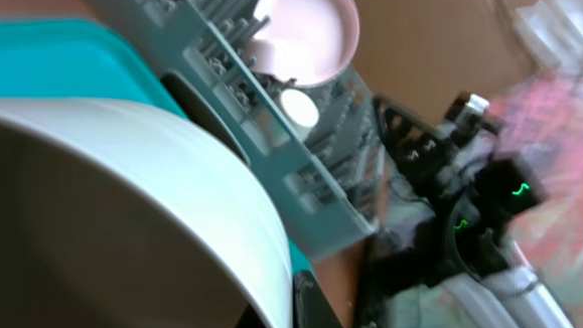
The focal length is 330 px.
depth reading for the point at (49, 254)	12.3 cm
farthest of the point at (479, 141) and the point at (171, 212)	the point at (479, 141)
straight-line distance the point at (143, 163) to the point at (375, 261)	50.6 cm
